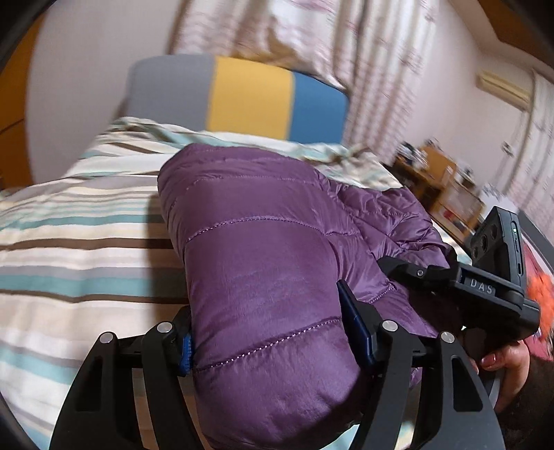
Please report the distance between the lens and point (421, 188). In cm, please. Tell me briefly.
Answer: 140.2 cm from the camera.
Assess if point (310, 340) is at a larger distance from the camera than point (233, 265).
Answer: no
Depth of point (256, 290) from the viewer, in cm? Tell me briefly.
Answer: The depth is 10.2 cm.
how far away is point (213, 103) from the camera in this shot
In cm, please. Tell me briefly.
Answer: Maybe 76.9 cm.
